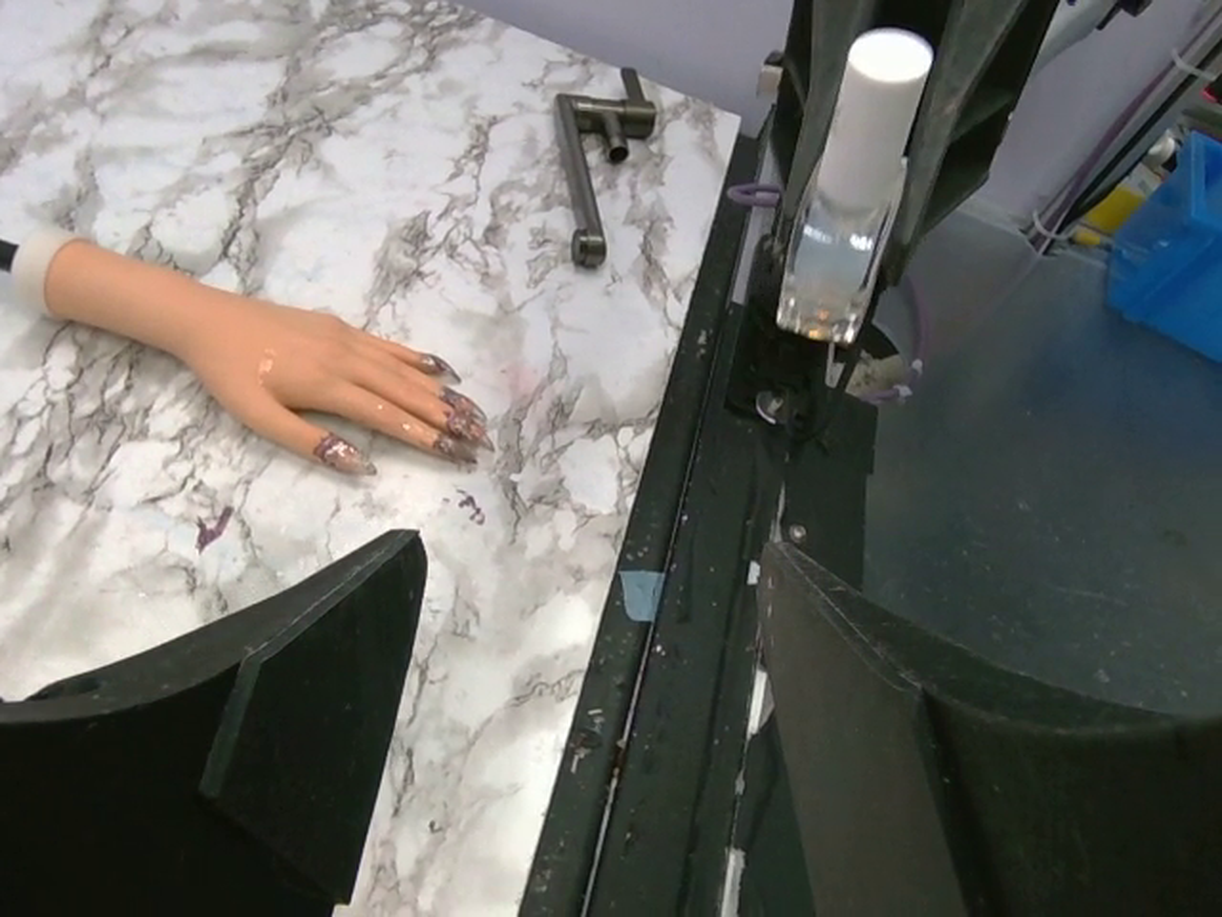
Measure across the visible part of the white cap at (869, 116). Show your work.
Actual size: about 1.5 cm
Endpoints: (836, 106), (909, 129)
Size in the image = sqrt((909 - 836)^2 + (129 - 106)^2) = 77 px
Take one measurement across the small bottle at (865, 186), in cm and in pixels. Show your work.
Actual size: about 2.0 cm
Endpoints: (813, 170), (900, 198)
Size in the image = sqrt((900 - 813)^2 + (198 - 170)^2) = 91 px
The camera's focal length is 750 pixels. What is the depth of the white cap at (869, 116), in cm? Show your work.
Distance from the camera = focal length * actual size / size in the image = 750 * 1.5 / 77 = 14.6 cm
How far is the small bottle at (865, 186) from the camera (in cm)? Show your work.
Distance from the camera = focal length * actual size / size in the image = 750 * 2.0 / 91 = 16.5 cm
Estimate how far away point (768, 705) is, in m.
0.407
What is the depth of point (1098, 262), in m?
0.765
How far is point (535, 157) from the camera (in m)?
0.621
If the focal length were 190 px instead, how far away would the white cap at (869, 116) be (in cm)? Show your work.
Distance from the camera = focal length * actual size / size in the image = 190 * 1.5 / 77 = 3.7 cm
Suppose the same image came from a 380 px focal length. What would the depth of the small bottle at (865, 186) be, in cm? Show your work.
Distance from the camera = focal length * actual size / size in the image = 380 * 2.0 / 91 = 8.4 cm
